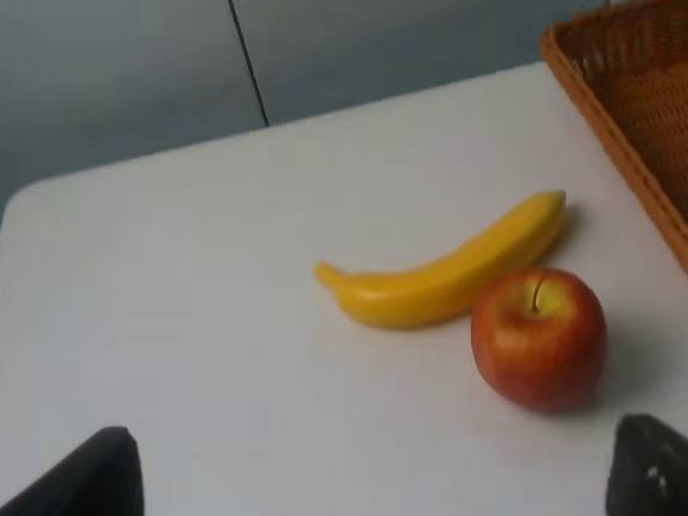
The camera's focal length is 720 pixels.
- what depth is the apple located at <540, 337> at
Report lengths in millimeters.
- Maybe 399 mm.
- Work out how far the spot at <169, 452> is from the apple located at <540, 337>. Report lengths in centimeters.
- Around 24.8 cm.
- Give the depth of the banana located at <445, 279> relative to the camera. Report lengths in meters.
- Approximately 0.489 m.
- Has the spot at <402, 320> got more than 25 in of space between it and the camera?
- No.
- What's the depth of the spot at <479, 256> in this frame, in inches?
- I'd say 19.5 in.
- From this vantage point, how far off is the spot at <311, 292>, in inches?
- It's 21.3 in away.
